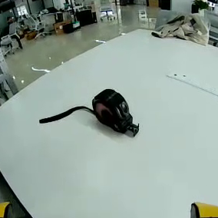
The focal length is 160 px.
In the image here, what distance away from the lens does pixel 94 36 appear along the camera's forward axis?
3539 mm

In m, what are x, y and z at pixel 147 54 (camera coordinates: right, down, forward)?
(0.176, -0.250, 0.703)

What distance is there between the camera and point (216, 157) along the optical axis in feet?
0.953

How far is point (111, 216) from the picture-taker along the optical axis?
231 millimetres

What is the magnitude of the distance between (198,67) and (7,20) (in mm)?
6285

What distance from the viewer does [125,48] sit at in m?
0.794

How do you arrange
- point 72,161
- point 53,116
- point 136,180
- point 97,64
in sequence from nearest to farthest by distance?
point 136,180
point 72,161
point 53,116
point 97,64

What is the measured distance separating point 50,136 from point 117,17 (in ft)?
18.322

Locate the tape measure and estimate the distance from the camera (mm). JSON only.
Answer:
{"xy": [111, 110], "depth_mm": 338}

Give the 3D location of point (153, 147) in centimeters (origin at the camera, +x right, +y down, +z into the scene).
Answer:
(9.7, 8.1, 33.2)

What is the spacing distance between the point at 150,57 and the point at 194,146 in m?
0.475

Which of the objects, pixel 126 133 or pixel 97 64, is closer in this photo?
pixel 126 133

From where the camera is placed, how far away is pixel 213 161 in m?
0.285

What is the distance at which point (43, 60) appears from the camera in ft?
9.248

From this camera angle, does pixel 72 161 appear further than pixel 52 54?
No

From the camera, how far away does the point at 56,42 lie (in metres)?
3.634

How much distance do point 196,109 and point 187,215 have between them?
0.288 metres

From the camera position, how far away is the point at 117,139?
1.178 ft
